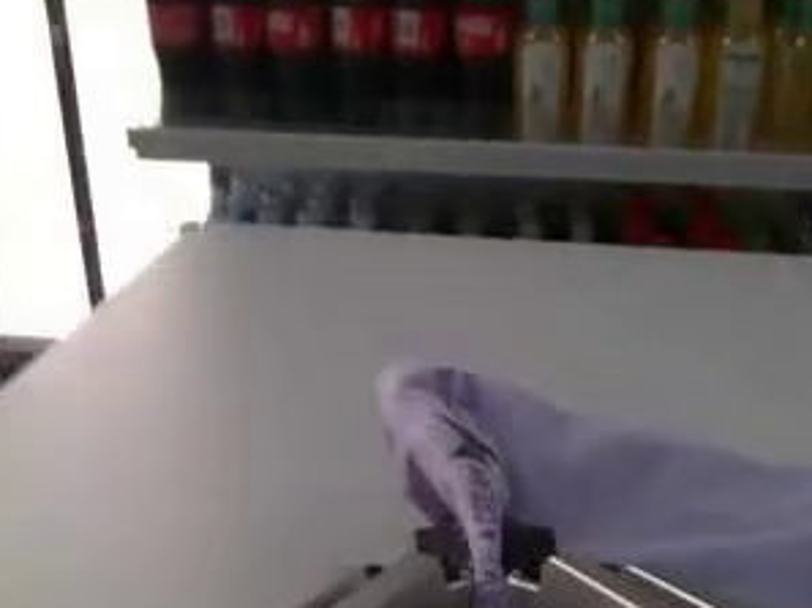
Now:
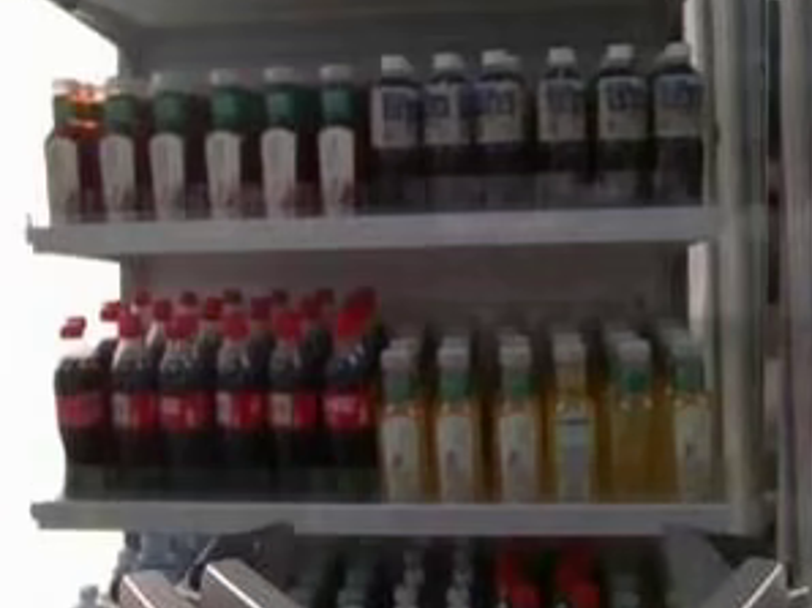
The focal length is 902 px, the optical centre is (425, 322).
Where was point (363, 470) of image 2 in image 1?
[496, 104]
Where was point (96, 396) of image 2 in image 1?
[194, 9]
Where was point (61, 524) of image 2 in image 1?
[161, 154]
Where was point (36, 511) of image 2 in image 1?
[133, 138]
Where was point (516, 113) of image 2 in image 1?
out of view
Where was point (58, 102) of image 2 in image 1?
out of view
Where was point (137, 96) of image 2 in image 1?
out of view
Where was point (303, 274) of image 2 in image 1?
out of view
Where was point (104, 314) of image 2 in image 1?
out of view
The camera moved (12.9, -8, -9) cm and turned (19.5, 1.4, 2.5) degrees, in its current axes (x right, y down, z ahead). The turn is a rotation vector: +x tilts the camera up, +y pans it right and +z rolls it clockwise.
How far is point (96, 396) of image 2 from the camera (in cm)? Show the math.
Match in image 1: (194, 9)
Lens distortion: small
Without the rotation = (194, 9) rotated by (-19.5, -1.4, -2.5) degrees = (177, 337)
Parallax in x = 177 - 96 = 81 px
Pixels from centre = 177 - 425 = -248 px
Depth = (focal length · move right - pixels from centre · move ahead) / parallax = (902 · 12.9 - (-248) · (-9)) / 81 = (11635.8 - 2232) / 81 = 9403.8 / 81 = 116.1 cm
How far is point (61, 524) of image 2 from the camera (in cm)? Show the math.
Match in image 1: (161, 154)
Lens distortion: small
Without the rotation = (161, 154) rotated by (-19.5, -1.4, -2.5) degrees = (137, 476)
Parallax in x = 137 - 61 = 76 px
Pixels from centre = 137 - 425 = -288 px
Depth = (focal length · move right - pixels from centre · move ahead) / parallax = (902 · 12.9 - (-288) · (-9)) / 76 = (11635.8 - 2592) / 76 = 9043.8 / 76 = 119.0 cm
